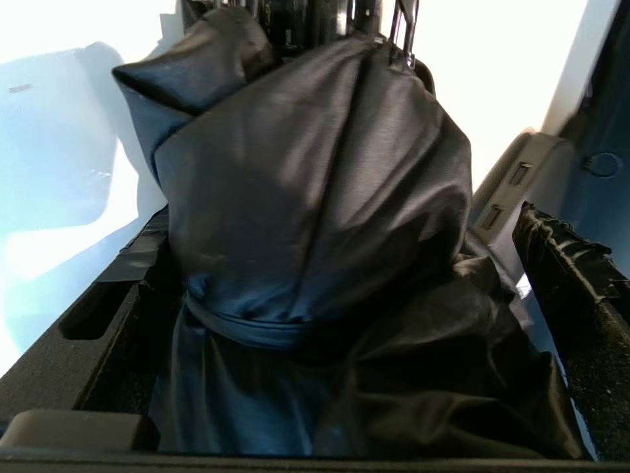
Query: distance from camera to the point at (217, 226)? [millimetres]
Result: Depth: 80 millimetres.
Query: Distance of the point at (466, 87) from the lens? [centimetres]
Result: 16.8 centimetres, roughly.
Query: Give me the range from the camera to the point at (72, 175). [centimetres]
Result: 10.0 centimetres or so.
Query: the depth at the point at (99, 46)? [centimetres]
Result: The depth is 8.9 centimetres.
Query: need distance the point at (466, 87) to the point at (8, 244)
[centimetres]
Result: Roughly 16.2 centimetres in a straight line.
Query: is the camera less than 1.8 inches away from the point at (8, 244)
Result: No.
